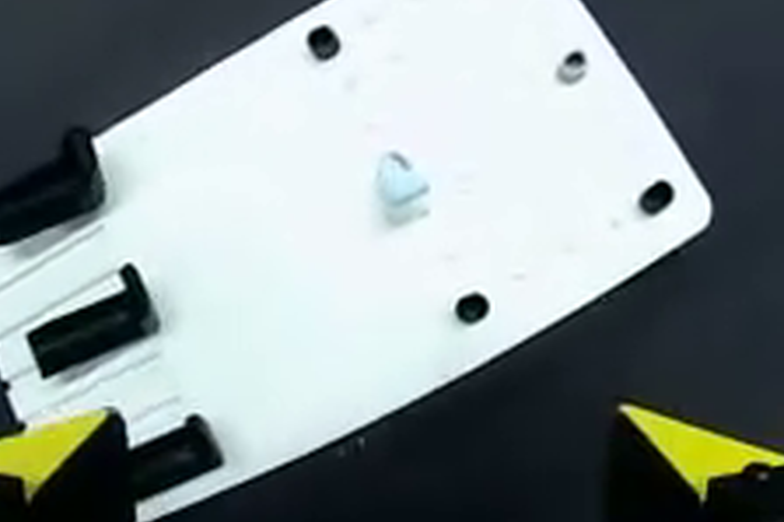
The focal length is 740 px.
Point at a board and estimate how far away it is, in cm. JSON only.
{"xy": [523, 43], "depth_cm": 29.1}
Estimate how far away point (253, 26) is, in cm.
31.6
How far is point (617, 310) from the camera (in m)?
0.270
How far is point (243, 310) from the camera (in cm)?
28.2
